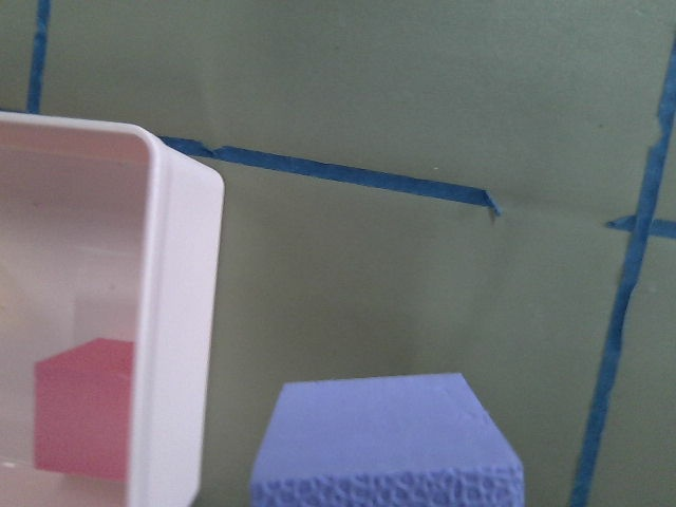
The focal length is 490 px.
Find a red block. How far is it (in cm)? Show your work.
Position in the image: (82, 385)
Edge pixels: (78, 473), (84, 345)
Size in pixels = √((84 - 78)² + (473 - 345)²) = 128 px
Actual size ≈ 7.6 cm
Depth = focal length · actual size / size in pixels = 490 · 7.6 / 128 = 29.1 cm
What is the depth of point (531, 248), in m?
0.29
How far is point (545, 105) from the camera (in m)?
0.29
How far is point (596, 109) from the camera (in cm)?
28.3
